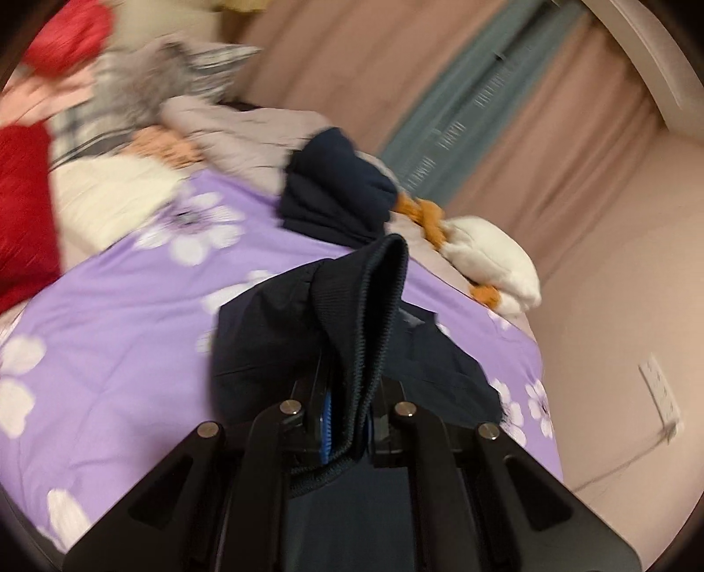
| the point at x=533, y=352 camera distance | 0.870 metres |
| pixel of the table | not in view |
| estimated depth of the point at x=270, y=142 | 0.795 metres |
